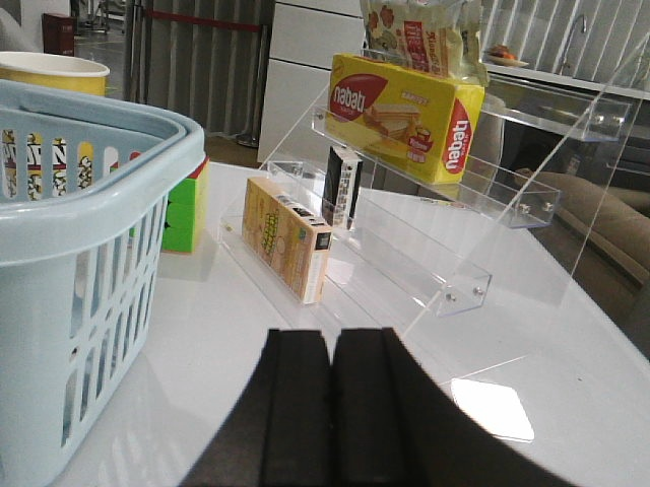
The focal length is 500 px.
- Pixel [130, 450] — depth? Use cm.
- Around 31.7 cm.
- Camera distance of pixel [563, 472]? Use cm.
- 36.1 cm, roughly.
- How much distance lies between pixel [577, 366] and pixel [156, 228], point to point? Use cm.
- Around 41.4 cm, point to point.
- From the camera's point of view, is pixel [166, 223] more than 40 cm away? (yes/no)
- Yes
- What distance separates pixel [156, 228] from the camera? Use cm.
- About 34.4 cm from the camera.
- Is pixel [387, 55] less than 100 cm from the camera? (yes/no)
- Yes
